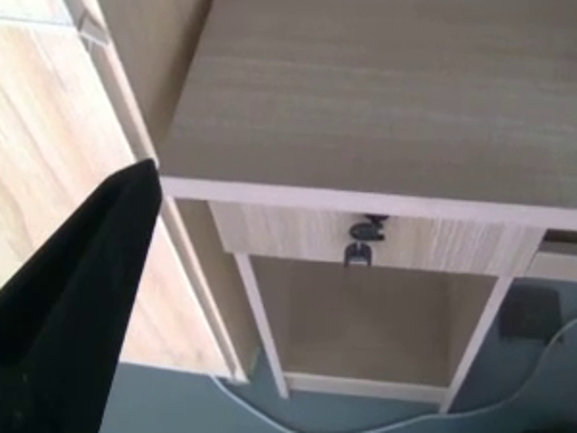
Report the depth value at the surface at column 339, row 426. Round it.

About 1.09 m.

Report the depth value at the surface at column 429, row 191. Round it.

About 0.48 m.

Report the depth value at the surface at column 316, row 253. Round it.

About 0.60 m.

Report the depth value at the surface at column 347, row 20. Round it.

About 0.59 m.

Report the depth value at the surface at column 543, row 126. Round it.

About 0.51 m.

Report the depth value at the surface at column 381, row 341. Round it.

About 1.05 m.

